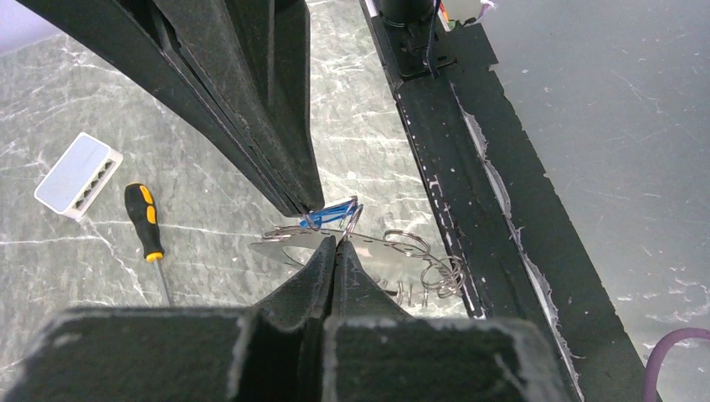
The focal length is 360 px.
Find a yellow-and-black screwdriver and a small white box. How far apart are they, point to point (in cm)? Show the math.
Yellow-and-black screwdriver: pixel (141, 209), depth ≈ 42.4 cm
Small white box: pixel (74, 180), depth ≈ 46.2 cm
Gap across the image ≈ 11.6 cm
Depth gap = 46.2 - 42.4 = 3.8 cm
Distance = sqrt(gap across the image^2 + depth gap^2) = sqrt(11.6^2 + 3.8^2) = 12.2 cm
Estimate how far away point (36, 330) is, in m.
0.42
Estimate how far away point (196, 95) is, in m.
0.10
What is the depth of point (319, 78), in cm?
46.8
